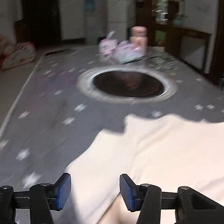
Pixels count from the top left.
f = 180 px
### What depth does the camera see the cream garment seen at 177,157 at?
(A) 284 mm
(B) 571 mm
A

### I'm trying to figure out if the point at 207,100 or the grey star-print table cover seen at 46,109 is closer to the camera. Which?
(A) the point at 207,100
(B) the grey star-print table cover seen at 46,109
B

### From this vantage point, how far off is the point at 10,195?
(A) 76 mm
(B) 50 mm
(C) 115 mm
(D) 173 mm
A

### Tell me the distance between the cream garment seen at 177,157 and the point at 122,149.
(A) 168 mm
(B) 500 mm
(C) 98 mm
(D) 290 mm
C

### Which one's further back, the point at 11,171 or the point at 194,41?
(A) the point at 11,171
(B) the point at 194,41
B

### Assess if the point at 32,120 is at a larger distance from the camera than the point at 122,149.
(A) No
(B) Yes
B

### distance camera the point at 177,3
(A) 2910 mm
(B) 1639 mm
(C) 923 mm
(D) 5168 mm
A

